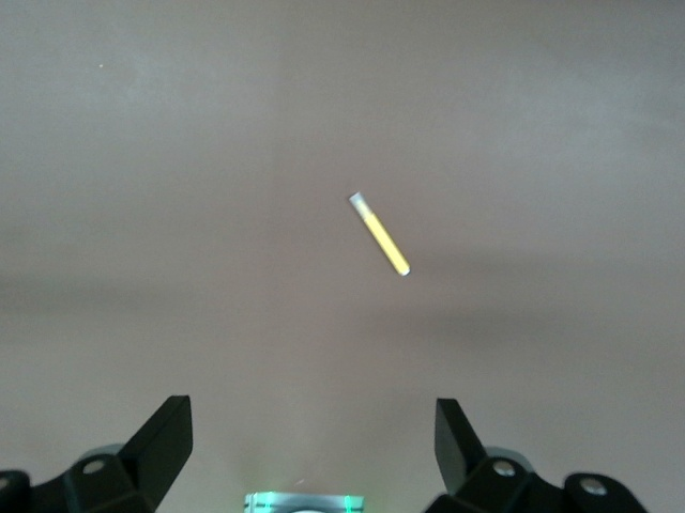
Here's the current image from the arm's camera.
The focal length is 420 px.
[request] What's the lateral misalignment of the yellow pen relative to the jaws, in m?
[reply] right 0.048
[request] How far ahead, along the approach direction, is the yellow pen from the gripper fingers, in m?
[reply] 0.409
